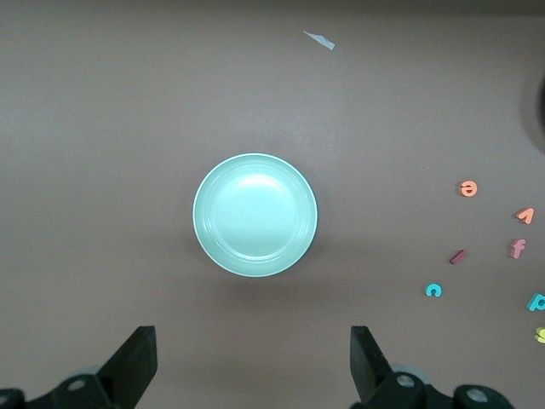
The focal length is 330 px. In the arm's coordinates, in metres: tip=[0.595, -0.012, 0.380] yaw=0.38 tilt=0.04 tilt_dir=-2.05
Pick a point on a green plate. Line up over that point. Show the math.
Green plate: pixel (254, 206)
Going straight down, the gripper lands at: (276, 219)
Gap right in the picture ≈ -0.037 m
Gap up in the picture ≈ 0.021 m
Picture right, in the arm's axes = (cos(yaw), sin(yaw)) = (cos(0.38), sin(0.38)) = (0.929, 0.371)
Picture up, in the arm's axes = (-sin(yaw), cos(yaw)) = (-0.371, 0.929)
Move = gap right * picture right + gap up * picture up = -0.037 * (0.929, 0.371) + 0.021 * (-0.371, 0.929) = (-0.042, 0.006) m
Target = tip + move = (0.595, -0.012) + (-0.042, 0.006) = (0.553, -0.006) m
Length of the move = sqrt((-0.042)^2 + 0.006^2) = 0.042 m
Already lined up (within 0.02 m)? 0.042 >= 0.02, so no
